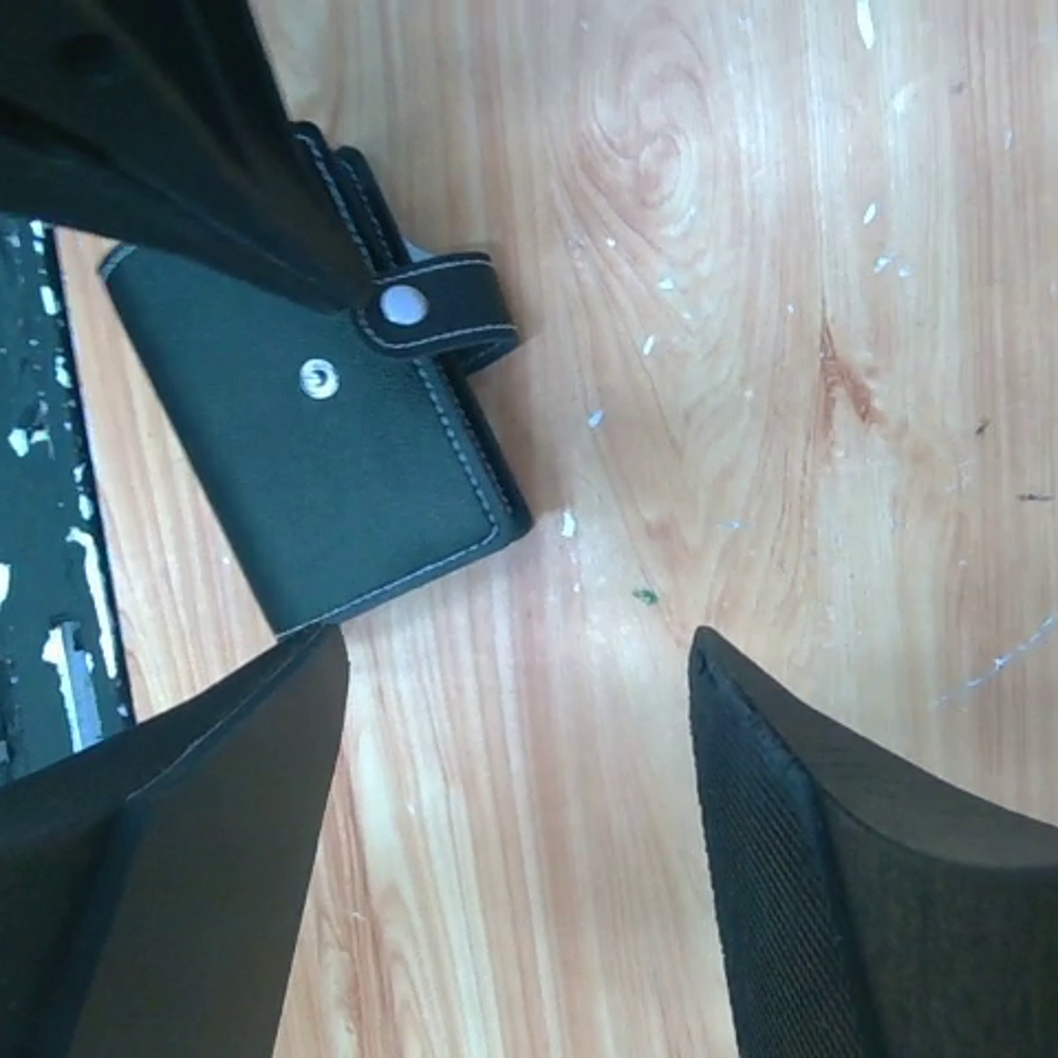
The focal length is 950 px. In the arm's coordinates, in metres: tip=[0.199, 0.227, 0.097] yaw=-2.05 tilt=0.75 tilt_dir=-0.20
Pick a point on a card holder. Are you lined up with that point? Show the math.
Card holder: pixel (329, 419)
Going straight down, the gripper lands at: (607, 555)
Error right in the picture ≈ -0.060 m
Error up in the picture ≈ 0.033 m
Picture right, in the arm's axes = (cos(yaw), sin(yaw)) = (cos(-2.05), sin(-2.05)) = (-0.461, -0.887)
Picture up, in the arm's axes = (-sin(yaw), cos(yaw)) = (0.887, -0.461)
Move = error right × picture right + error up × picture up = -0.060 × (-0.461, -0.887) + 0.033 × (0.887, -0.461) = (0.057, 0.038) m
Goal = tip + move = (0.199, 0.227) + (0.057, 0.038) = (0.256, 0.265) m
Length of the move = √(0.057² + 0.038²) = 0.069 m
Lined up (within 0.02 m)? 0.069 ≥ 0.02, so no
